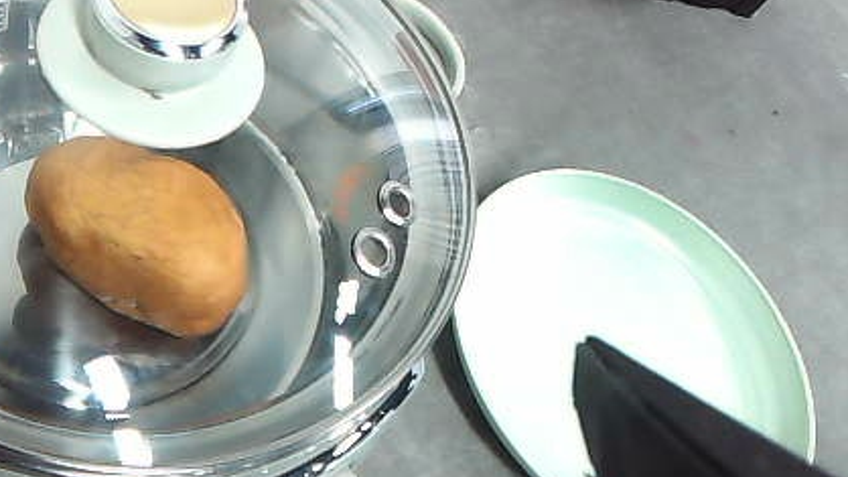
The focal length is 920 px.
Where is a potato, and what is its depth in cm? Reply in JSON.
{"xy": [134, 222], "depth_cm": 32.9}
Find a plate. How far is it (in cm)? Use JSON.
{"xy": [581, 256], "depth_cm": 52.0}
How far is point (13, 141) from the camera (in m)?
0.402
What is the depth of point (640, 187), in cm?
53.6
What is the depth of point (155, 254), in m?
0.328
